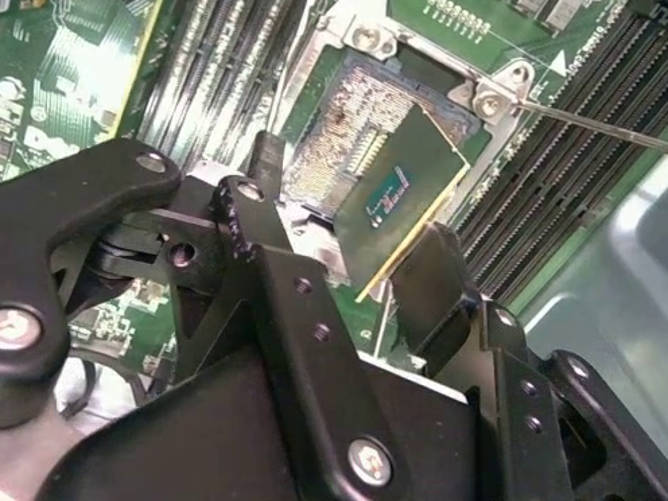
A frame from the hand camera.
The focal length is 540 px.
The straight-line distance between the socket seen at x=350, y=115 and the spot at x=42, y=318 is 13.4cm.
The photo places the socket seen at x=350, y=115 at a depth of 17.8cm.
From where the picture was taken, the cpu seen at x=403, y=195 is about 15.9cm away.
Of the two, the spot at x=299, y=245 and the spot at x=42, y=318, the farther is the spot at x=299, y=245.
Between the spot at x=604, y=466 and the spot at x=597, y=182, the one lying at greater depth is the spot at x=597, y=182.
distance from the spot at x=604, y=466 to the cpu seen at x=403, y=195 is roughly 8.6cm
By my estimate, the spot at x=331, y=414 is 6.6cm from the camera.
